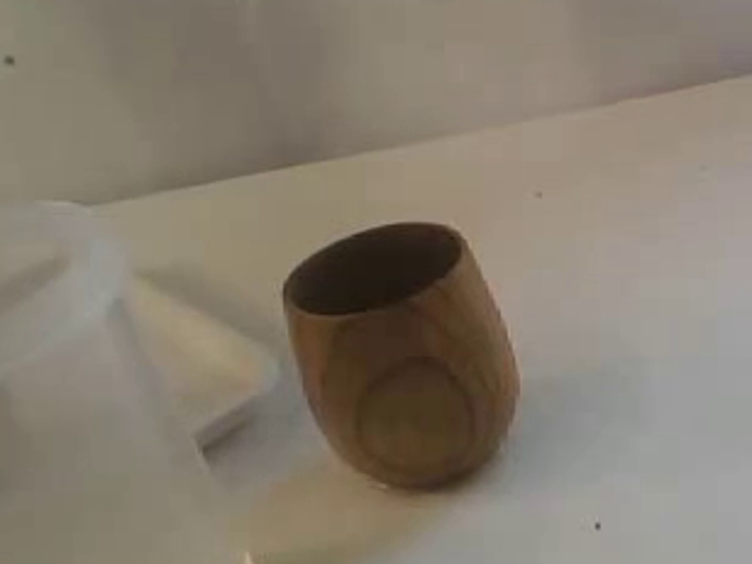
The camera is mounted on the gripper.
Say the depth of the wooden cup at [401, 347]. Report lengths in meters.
About 0.423 m.
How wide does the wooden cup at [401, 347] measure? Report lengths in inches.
The wooden cup at [401, 347]: about 3.0 in.
